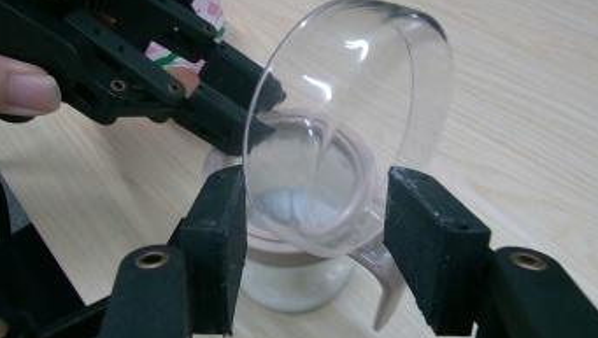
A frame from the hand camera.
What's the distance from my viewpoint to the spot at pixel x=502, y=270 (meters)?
0.065 meters
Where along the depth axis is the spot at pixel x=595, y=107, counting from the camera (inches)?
12.7 inches
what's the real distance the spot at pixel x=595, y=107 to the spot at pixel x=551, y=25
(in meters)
0.115 meters
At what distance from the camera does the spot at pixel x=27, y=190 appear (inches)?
11.1 inches
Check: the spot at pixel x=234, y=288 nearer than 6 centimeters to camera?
no
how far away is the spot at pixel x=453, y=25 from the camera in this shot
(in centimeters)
39.2 centimeters
